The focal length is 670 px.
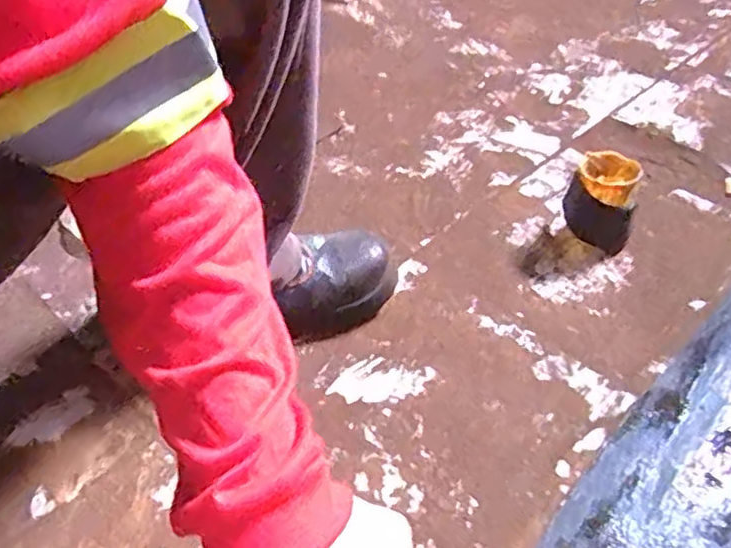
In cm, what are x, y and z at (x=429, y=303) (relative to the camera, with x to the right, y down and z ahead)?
(6.2, 2.8, 64.2)

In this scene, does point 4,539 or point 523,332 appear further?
point 523,332

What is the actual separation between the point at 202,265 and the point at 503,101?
0.730 metres

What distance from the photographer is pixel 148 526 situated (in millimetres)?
478

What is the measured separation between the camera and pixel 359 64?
1.049 metres

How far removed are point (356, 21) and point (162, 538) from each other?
92.8 cm

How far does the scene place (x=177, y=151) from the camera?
290 millimetres

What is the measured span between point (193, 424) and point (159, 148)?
119mm

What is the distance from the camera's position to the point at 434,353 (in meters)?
0.594

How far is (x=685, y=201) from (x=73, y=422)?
0.668 meters

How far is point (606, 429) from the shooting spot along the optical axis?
1.746 feet

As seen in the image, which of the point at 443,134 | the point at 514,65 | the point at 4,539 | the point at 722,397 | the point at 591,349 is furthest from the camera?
the point at 514,65

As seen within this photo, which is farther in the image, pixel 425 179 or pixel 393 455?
pixel 425 179

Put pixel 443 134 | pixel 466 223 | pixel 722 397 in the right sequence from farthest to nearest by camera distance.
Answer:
pixel 443 134, pixel 466 223, pixel 722 397

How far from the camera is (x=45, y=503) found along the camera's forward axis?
1.612 ft

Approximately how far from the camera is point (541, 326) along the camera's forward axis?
615 millimetres

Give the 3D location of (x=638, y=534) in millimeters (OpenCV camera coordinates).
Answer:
(190, 181, 463)

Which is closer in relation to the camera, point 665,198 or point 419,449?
point 419,449

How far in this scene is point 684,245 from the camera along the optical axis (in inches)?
27.60

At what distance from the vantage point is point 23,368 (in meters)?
0.587

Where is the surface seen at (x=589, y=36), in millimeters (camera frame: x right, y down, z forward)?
(379, -401, 1125)

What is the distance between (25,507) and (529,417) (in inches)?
15.42

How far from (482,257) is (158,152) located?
45.7 centimetres
